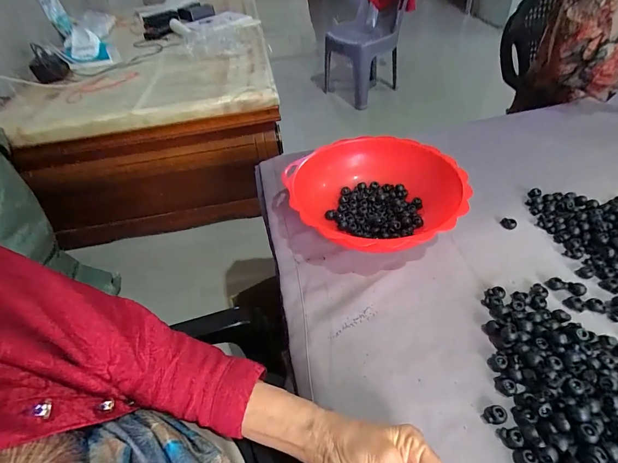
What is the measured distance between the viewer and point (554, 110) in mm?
770

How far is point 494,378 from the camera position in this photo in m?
0.352

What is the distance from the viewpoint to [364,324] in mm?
410

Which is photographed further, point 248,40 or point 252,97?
point 248,40

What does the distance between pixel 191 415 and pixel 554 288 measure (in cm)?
43.1

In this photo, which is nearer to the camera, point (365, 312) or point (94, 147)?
point (365, 312)

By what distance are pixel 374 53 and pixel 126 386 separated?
206.5 cm

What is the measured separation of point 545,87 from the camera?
36.74 inches

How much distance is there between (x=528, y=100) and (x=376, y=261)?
823 mm

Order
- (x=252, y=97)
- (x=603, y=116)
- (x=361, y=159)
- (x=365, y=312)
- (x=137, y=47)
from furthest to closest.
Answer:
(x=137, y=47)
(x=252, y=97)
(x=603, y=116)
(x=361, y=159)
(x=365, y=312)

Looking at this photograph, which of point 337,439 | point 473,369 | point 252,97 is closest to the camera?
point 337,439

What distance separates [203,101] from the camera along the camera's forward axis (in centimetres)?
104.5

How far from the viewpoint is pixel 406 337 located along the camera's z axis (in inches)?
15.53

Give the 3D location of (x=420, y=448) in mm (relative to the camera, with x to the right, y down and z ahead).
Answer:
(88, 171, 275)

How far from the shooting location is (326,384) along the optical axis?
362 millimetres

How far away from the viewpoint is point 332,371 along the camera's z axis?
37.2cm

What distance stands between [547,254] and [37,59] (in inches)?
66.71

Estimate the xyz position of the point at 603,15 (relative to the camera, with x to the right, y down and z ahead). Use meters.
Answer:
(0.552, -0.405, 0.651)

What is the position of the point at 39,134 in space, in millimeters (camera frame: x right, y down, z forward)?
(-810, -291, 1044)

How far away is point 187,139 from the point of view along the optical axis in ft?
3.675

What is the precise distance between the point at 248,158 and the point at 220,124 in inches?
5.76

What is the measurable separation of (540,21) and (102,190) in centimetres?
145.5

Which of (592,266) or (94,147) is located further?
(94,147)
